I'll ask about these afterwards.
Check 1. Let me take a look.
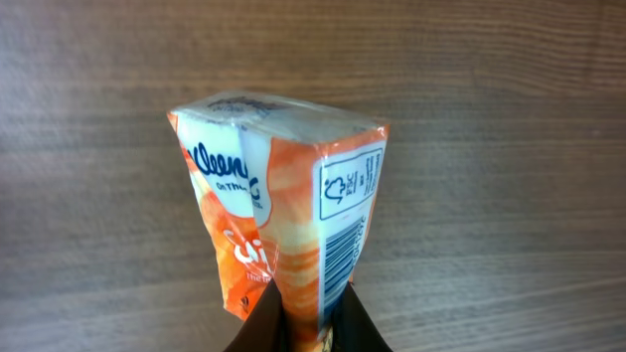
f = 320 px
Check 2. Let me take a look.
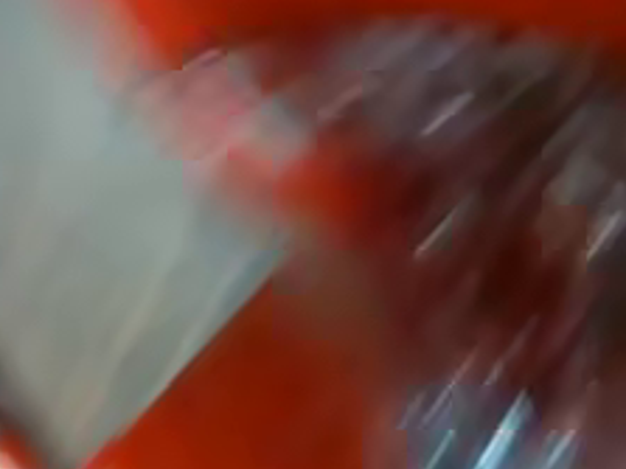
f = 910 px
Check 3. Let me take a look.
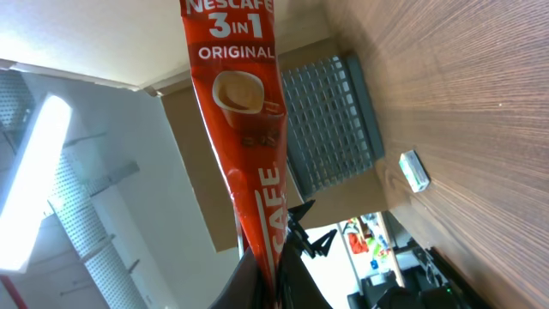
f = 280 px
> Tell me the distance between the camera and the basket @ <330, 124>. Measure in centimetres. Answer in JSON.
{"result_cm": 78.7}
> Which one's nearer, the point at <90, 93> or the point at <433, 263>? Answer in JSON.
{"result": "point at <433, 263>"}
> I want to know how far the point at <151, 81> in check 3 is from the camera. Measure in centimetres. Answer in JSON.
{"result_cm": 110.4}
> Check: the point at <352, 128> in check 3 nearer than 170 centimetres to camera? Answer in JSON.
{"result": true}
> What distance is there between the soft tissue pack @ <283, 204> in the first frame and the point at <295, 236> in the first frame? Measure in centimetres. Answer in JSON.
{"result_cm": 0.7}
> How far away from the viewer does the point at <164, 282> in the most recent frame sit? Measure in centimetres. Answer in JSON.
{"result_cm": 293.1}
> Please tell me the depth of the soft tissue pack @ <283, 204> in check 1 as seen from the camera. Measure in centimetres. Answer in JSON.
{"result_cm": 6.0}
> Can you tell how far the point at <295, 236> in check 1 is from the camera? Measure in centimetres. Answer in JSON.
{"result_cm": 6.2}
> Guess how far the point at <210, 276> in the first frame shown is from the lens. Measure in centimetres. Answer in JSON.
{"result_cm": 15.5}
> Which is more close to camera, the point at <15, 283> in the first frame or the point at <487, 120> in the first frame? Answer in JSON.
{"result": "point at <15, 283> in the first frame"}
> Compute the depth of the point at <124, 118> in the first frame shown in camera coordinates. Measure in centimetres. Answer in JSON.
{"result_cm": 13.5}
